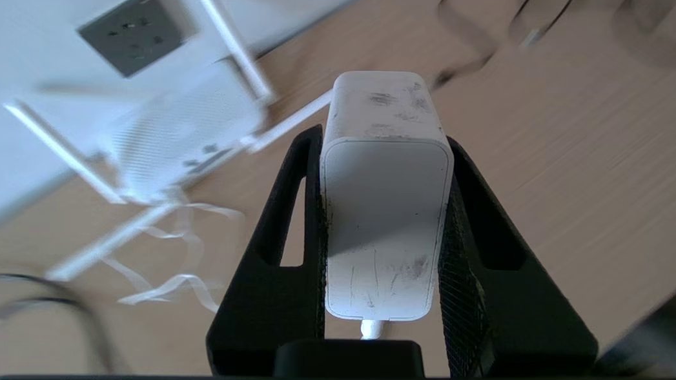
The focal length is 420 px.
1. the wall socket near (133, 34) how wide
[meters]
Roughly 0.085 meters.
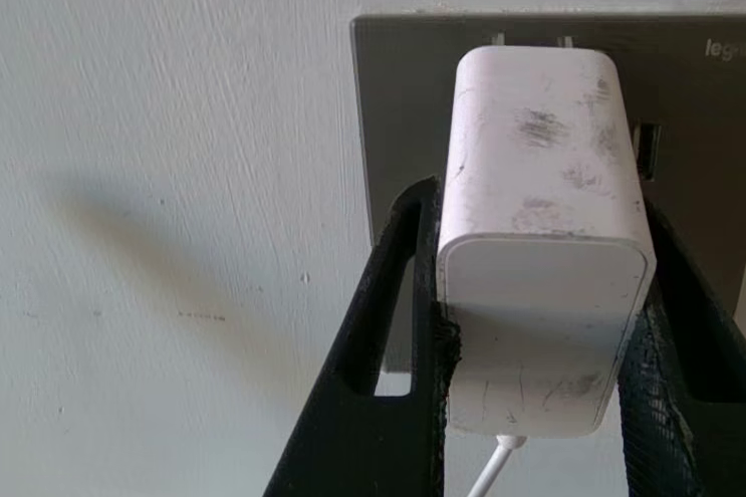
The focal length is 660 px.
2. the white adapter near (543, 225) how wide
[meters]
Roughly 0.028 meters.
